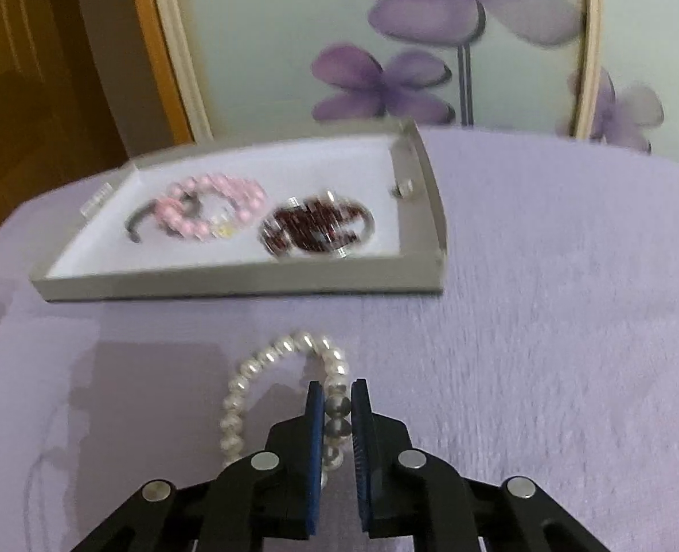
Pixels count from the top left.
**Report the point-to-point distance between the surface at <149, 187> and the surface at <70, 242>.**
About 10.3 centimeters, straight-line.

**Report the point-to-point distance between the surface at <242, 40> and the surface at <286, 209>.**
About 54.0 centimeters, straight-line.

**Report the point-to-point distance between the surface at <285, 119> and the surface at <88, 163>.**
About 126.9 centimeters, straight-line.

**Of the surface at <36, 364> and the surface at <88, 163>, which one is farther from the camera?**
That would be the surface at <88, 163>.

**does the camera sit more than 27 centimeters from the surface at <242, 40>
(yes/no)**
yes

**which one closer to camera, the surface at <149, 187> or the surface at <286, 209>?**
The surface at <286, 209>, I think.

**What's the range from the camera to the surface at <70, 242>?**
Somewhere near 24.2 centimeters.

